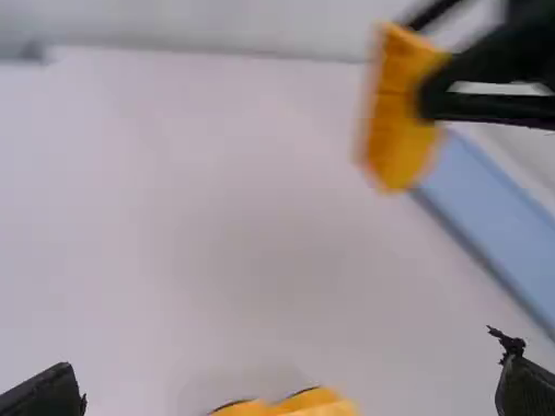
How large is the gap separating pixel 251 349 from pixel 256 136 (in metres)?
0.25

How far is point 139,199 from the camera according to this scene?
32.1cm

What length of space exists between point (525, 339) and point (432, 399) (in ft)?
0.59

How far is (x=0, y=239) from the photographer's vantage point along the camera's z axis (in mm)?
251

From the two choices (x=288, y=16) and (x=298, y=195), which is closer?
(x=298, y=195)

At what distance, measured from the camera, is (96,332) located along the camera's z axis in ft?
0.78

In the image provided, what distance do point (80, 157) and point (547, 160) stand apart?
0.81m

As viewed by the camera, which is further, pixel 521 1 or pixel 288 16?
pixel 288 16

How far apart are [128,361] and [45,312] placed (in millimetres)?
53

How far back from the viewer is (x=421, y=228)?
1.598ft

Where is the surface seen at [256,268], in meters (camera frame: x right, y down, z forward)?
(-0.016, 0.047, 0.328)

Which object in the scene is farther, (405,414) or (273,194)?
(273,194)

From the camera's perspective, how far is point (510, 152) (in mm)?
845

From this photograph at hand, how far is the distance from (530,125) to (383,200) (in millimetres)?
335

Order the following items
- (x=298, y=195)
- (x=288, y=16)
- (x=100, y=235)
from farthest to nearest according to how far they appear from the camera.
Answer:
(x=288, y=16) → (x=298, y=195) → (x=100, y=235)

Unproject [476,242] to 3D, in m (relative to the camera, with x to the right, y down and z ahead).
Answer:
(0.246, 0.043, 0.520)

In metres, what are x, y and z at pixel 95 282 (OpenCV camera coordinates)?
(-0.111, 0.046, 0.260)

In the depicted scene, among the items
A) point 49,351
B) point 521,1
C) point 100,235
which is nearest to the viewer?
point 521,1

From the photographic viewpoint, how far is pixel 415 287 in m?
0.41

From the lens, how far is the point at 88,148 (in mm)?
334

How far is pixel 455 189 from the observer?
59.8 centimetres

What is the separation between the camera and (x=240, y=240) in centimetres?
34.1

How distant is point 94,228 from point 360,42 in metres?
0.61
